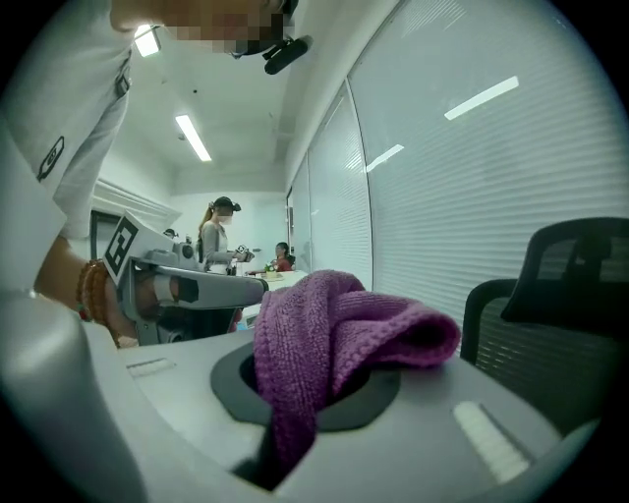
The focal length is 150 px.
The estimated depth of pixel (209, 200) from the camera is 3.56 m.
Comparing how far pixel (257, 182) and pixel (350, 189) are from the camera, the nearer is pixel (350, 189).
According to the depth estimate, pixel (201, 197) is 3.49 m from the camera.
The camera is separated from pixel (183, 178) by 3.29 m.
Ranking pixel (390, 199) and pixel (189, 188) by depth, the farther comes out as pixel (189, 188).
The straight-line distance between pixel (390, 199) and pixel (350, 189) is 0.41 m.
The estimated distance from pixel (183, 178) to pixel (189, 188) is 0.41 m.
